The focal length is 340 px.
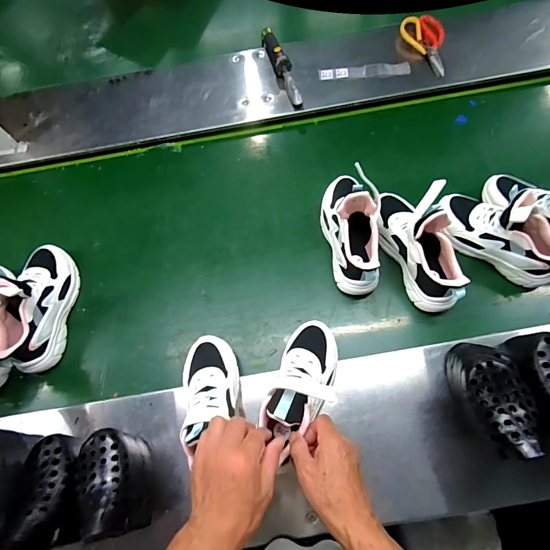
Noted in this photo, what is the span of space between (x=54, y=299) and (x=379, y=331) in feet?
1.984

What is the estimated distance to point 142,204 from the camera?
76.0 cm

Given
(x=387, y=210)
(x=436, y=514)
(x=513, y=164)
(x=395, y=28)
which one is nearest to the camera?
(x=436, y=514)

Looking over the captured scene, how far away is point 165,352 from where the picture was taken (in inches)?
24.53

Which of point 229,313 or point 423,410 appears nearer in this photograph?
point 423,410

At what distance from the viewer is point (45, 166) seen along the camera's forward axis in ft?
2.638

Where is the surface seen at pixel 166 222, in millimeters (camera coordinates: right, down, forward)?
(-238, -115, 734)

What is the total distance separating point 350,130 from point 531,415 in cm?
64.2

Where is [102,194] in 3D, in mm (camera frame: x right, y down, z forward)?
(-403, -187, 782)

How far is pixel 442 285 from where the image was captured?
54.2cm

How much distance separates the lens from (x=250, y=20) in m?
1.817

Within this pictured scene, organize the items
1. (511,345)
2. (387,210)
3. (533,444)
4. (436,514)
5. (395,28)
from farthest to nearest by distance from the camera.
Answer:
(395,28) → (387,210) → (511,345) → (436,514) → (533,444)

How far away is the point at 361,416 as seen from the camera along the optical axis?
0.533 meters

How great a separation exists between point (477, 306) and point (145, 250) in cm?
68.2

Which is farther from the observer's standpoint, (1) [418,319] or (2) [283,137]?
(2) [283,137]

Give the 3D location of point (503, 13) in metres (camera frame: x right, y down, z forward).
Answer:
(0.571, -0.653, 0.838)

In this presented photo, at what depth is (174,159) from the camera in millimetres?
787

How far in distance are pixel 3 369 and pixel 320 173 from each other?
28.58 inches

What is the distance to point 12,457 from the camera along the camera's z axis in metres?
0.456

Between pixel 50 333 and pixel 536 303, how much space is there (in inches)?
34.69

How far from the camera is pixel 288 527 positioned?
58.4 cm

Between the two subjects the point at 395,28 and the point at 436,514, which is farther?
the point at 395,28

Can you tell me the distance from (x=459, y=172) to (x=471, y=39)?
1.158ft
